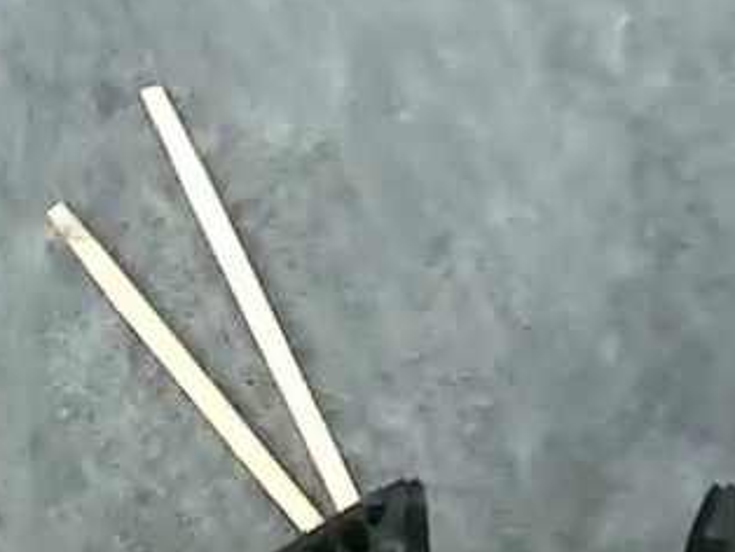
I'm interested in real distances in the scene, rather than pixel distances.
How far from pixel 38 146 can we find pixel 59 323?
0.117 feet

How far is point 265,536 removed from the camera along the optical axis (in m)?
0.236

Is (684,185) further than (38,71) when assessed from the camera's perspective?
Yes

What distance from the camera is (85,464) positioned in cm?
22.7

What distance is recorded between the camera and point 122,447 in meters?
0.229

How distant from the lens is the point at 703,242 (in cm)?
27.0

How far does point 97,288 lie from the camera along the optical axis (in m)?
0.227

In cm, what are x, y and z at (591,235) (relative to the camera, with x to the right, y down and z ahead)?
(5.6, -1.1, 26.2)

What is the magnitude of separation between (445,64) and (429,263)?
0.151 feet

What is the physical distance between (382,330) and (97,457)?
67mm

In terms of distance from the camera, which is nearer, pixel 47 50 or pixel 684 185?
pixel 47 50

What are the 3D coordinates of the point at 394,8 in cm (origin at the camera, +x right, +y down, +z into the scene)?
(0.6, -6.1, 24.6)

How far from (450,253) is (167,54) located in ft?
0.244

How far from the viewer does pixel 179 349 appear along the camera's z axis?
22.8 centimetres

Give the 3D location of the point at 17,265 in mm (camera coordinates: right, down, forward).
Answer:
(-69, -2, 224)

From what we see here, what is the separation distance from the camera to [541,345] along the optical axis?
10.10 inches

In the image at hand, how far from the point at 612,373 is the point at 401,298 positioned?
0.197 feet

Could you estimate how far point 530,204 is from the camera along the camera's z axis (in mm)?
256

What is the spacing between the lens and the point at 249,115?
23.6 cm
